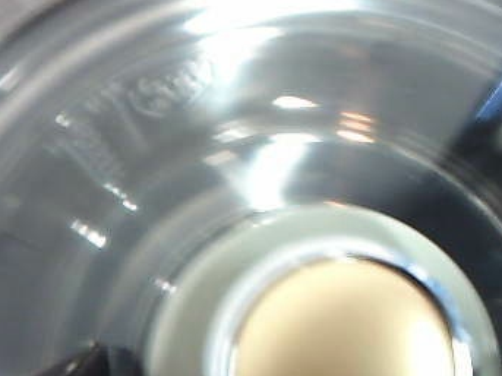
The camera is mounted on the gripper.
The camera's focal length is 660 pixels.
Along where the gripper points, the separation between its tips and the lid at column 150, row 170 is 7.1 cm.
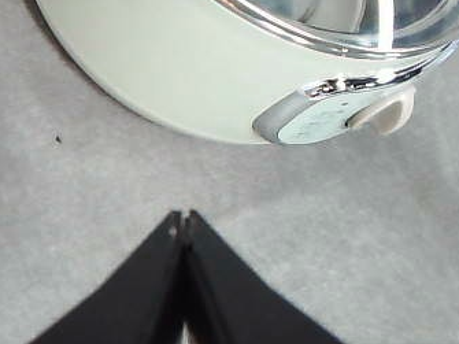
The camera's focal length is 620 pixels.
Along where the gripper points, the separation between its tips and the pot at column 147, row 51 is 16.6 cm.
